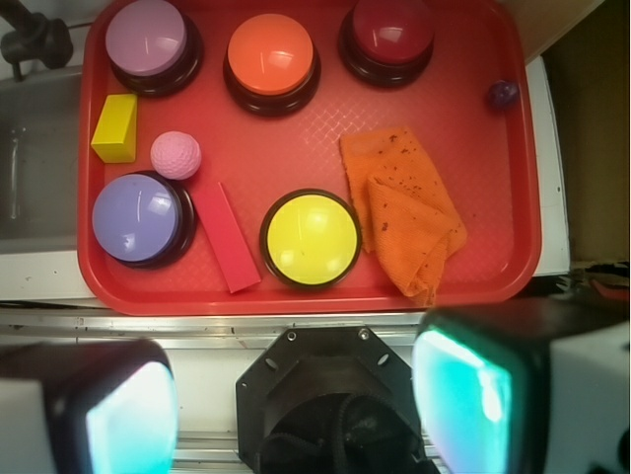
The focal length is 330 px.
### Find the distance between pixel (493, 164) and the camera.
29.6 centimetres or so.

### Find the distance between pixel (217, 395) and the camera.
28.0 centimetres or so.

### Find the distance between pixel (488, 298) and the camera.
28.1 centimetres or so.

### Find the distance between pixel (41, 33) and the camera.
25.7 centimetres or so.

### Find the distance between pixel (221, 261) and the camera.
27.5 centimetres or so.

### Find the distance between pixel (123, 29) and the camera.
26.3 centimetres or so.

